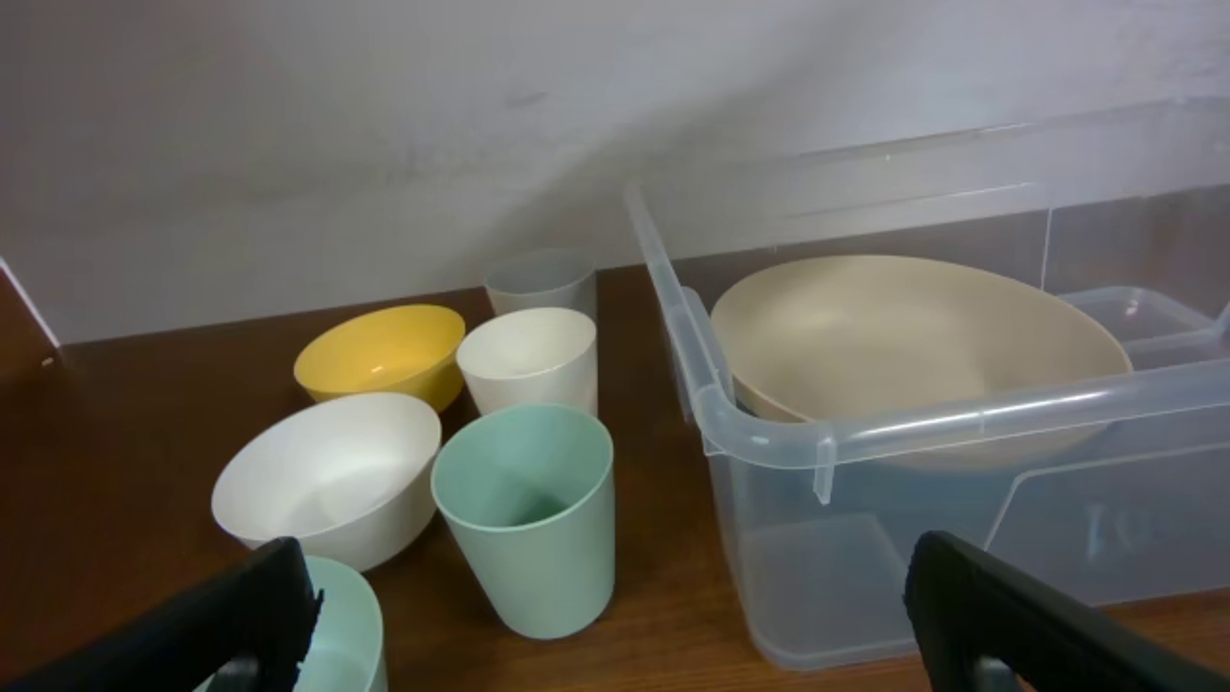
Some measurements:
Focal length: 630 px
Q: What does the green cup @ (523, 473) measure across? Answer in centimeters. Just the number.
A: 6.4
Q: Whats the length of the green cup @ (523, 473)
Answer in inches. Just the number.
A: 3.8
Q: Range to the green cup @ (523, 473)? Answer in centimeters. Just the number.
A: 29.5
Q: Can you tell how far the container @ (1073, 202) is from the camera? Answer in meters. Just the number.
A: 0.421
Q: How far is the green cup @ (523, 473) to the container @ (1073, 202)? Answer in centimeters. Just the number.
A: 40.8
